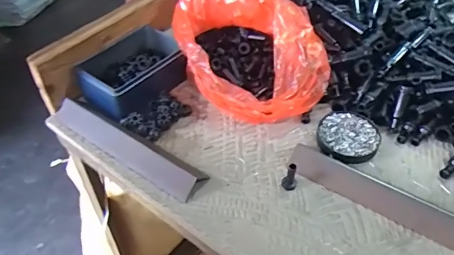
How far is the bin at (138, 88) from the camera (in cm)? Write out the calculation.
Edges: (86, 101), (178, 47)
True size ≈ 16.2 cm
Size in pixels = sqrt((178 - 86)^2 + (101 - 47)^2) = 107 px
Focal length ≈ 420 px
Distance from the camera = focal length * true size / size in pixels = 420 * 16.2 / 107 = 63.6 cm
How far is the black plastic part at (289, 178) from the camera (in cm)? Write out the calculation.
Edges: (291, 163), (291, 190)
True size ≈ 3.3 cm
Size in pixels = 190 - 163 = 27 px
Distance from the camera = focal length * true size / size in pixels = 420 * 3.3 / 27 = 51.3 cm
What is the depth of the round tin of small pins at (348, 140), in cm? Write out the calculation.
Edges: (316, 137), (381, 137)
True size ≈ 8.9 cm
Size in pixels = 381 - 316 = 65 px
Distance from the camera = focal length * true size / size in pixels = 420 * 8.9 / 65 = 57.5 cm
